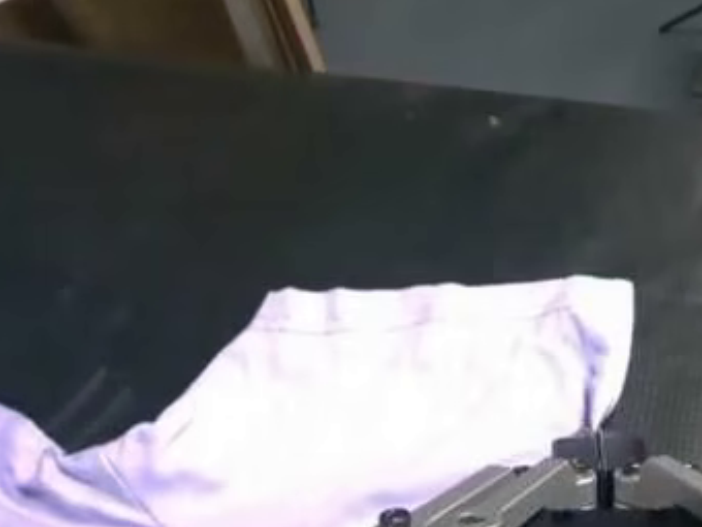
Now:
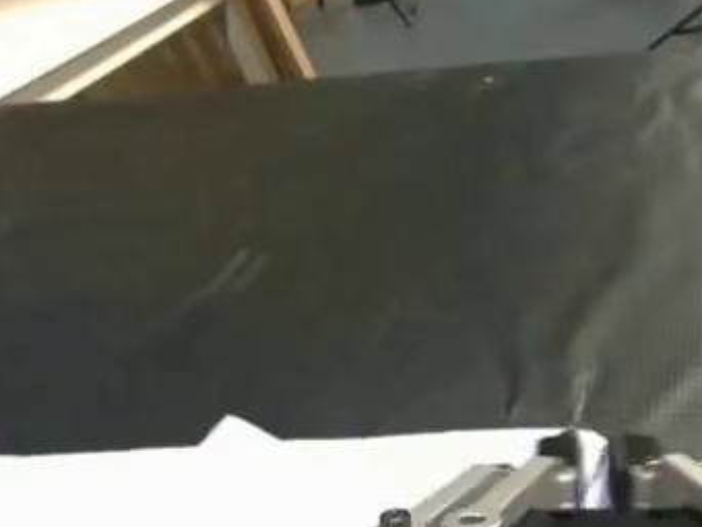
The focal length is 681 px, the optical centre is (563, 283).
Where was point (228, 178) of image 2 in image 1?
[122, 218]
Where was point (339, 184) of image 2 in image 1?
[266, 267]
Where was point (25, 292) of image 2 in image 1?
out of view
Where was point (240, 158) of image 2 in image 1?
[147, 184]
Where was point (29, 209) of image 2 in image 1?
out of view
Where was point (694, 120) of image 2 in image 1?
out of view
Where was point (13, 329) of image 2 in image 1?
out of view
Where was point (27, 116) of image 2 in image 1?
out of view
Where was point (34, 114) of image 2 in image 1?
out of view
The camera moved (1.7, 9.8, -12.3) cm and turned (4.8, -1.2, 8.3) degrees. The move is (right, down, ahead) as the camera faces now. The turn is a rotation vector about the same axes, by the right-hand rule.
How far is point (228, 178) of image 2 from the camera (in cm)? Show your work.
In image 1: (122, 218)
Lens distortion: small
Corrected for the turn = (122, 218) rotated by (-4.8, 1.2, -8.3) degrees = (142, 338)
Shift in y = 338 - 178 = 160 px
Pixels from centre = 338 - 283 = 55 px
Depth = (focal length · move down - pixels from centre · move ahead) / shift = (681 · 9.8 - 55 · (-12.3)) / 160 = (6673.8 - (-676.5)) / 160 = 7350.3 / 160 = 45.9 cm
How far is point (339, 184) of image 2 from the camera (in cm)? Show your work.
In image 1: (266, 267)
Lens distortion: small
Corrected for the turn = (266, 267) rotated by (-4.8, 1.2, -8.3) degrees = (287, 366)
Shift in y = 366 - 184 = 182 px
Pixels from centre = 366 - 283 = 83 px
Depth = (focal length · move down - pixels from centre · move ahead) / shift = (681 · 9.8 - 83 · (-12.3)) / 182 = (6673.8 - (-1020.9)) / 182 = 7694.7 / 182 = 42.3 cm
